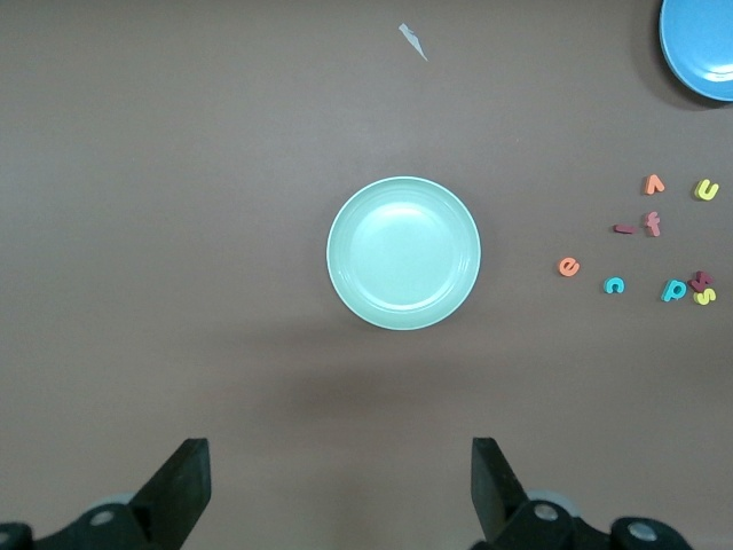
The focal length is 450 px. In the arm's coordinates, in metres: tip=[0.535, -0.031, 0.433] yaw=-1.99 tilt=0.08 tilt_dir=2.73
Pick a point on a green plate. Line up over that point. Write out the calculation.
Green plate: pixel (403, 252)
Going straight down, the gripper lands at: (362, 273)
Gap right in the picture ≈ 0.055 m
Gap up in the picture ≈ 0.026 m
Picture right, in the arm's axes = (cos(yaw), sin(yaw)) = (cos(-1.99), sin(-1.99)) = (-0.407, -0.913)
Picture up, in the arm's axes = (-sin(yaw), cos(yaw)) = (0.913, -0.407)
Move = gap right × picture right + gap up × picture up = 0.055 × (-0.407, -0.913) + 0.026 × (0.913, -0.407) = (0.001, -0.061) m
Goal = tip + move = (0.535, -0.031) + (0.001, -0.061) = (0.536, -0.092) m
Distance to move = √(0.001² + (-0.061)²) = 0.061 m
Lined up already (within 0.02 m)? 0.061 ≥ 0.02, so no
